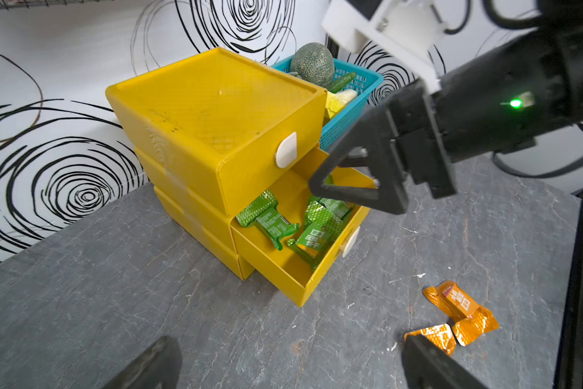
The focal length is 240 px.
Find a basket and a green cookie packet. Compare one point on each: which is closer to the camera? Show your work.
Basket: pixel (367, 79), depth ≈ 64.1 cm
Green cookie packet: pixel (272, 223), depth ≈ 33.2 cm
Compare the depths: 33.2 < 64.1
Answer: green cookie packet
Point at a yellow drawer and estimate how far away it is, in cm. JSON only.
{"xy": [210, 112], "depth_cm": 27.3}
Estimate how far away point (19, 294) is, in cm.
36.1
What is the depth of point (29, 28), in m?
0.32
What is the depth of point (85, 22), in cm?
35.7
